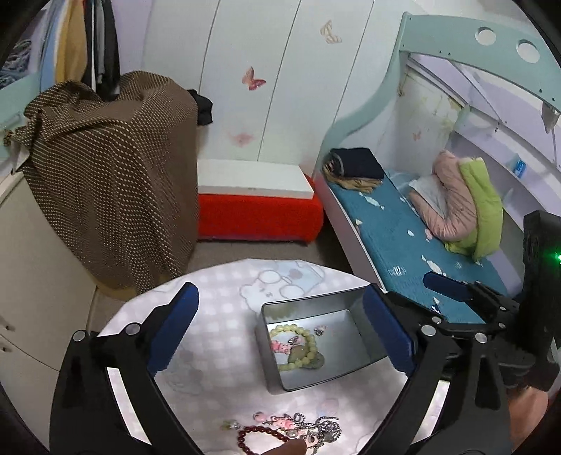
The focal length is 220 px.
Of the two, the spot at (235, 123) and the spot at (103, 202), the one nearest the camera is the spot at (103, 202).
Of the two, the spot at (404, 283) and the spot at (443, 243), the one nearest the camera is the spot at (404, 283).
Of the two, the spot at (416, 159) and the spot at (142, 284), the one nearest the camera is the spot at (142, 284).
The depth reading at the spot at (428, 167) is 59.2 in.
